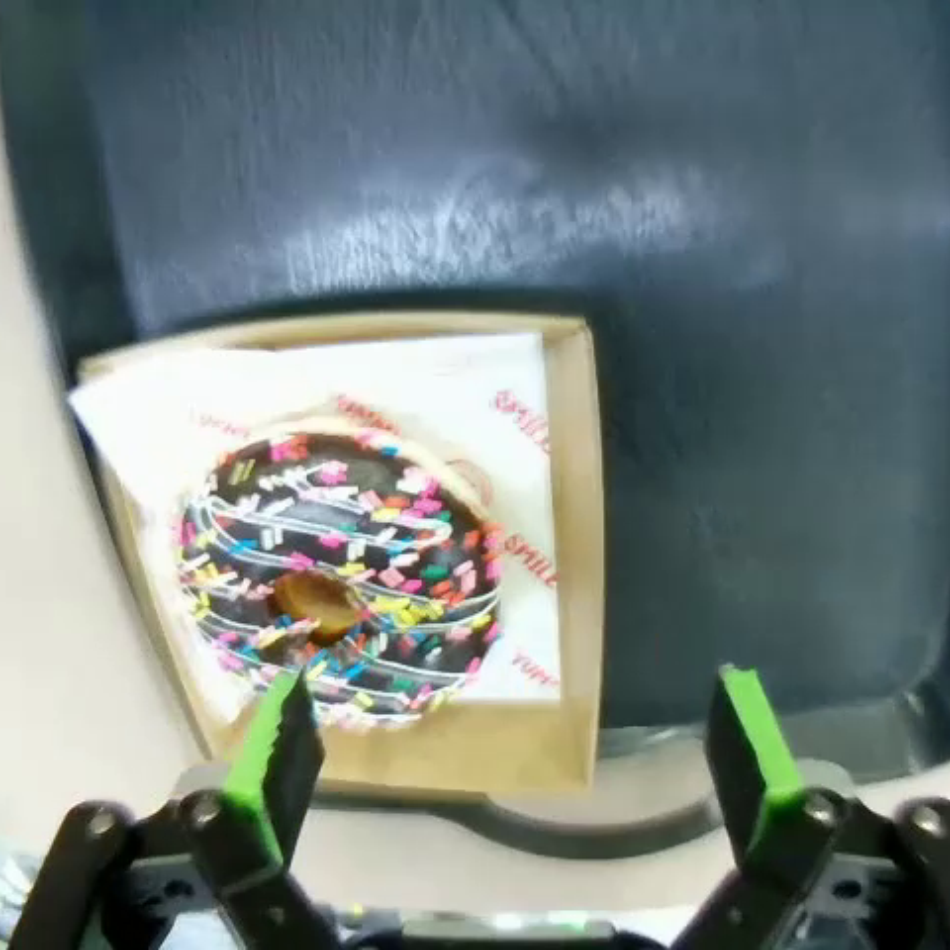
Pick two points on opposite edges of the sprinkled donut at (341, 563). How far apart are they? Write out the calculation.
Real size ≈ 8.8 cm
Edges: (203, 487), (483, 655)
Size in pixels = √((483 - 203)² + (655 - 487)²) = 327 px
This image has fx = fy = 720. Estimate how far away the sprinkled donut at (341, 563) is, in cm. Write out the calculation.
Depth = focal length × real size / size in pixels = 720 × 8.8 / 327 = 19.4 cm
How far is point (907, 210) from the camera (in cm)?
16.6
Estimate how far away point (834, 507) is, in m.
0.203
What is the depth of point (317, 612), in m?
0.186
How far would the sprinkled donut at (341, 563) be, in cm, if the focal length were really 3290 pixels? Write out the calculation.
Depth = focal length × real size / size in pixels = 3290 × 8.8 / 327 = 88.5 cm
